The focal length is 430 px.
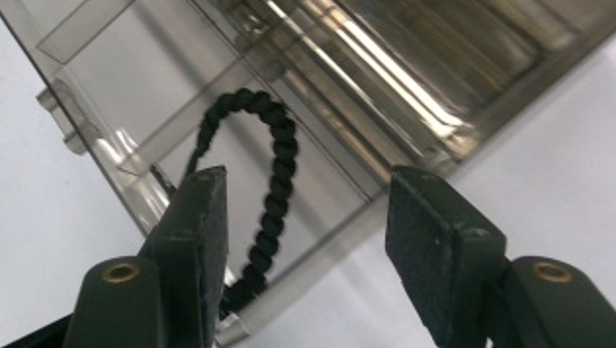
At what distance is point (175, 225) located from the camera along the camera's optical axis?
74 mm

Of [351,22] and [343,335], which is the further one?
[351,22]

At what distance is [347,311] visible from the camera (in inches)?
8.37

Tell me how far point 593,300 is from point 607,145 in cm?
18.8

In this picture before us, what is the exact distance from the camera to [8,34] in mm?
276

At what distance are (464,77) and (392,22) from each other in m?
0.051

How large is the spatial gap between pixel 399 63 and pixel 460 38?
35 mm

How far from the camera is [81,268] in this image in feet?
0.766

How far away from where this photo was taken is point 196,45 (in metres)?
0.258

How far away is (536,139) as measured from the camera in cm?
22.3

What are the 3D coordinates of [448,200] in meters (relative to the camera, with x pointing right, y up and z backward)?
(0.027, -0.005, -0.085)

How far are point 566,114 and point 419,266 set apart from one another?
181mm

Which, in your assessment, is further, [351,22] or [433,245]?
[351,22]

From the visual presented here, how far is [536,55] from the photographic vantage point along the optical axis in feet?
0.767

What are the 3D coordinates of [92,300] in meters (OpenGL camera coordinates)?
(-0.032, -0.019, -0.061)

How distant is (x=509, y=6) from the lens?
0.241 m

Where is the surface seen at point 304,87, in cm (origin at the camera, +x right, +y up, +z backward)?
(-0.3, 5.0, -24.3)

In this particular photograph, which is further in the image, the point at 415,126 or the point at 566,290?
the point at 415,126

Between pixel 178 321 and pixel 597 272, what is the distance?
206 mm

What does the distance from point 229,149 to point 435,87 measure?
0.385ft

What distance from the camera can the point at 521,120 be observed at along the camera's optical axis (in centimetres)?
22.6

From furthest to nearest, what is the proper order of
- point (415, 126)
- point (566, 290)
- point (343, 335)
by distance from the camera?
point (415, 126)
point (343, 335)
point (566, 290)

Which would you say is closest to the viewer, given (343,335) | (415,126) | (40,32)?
(343,335)
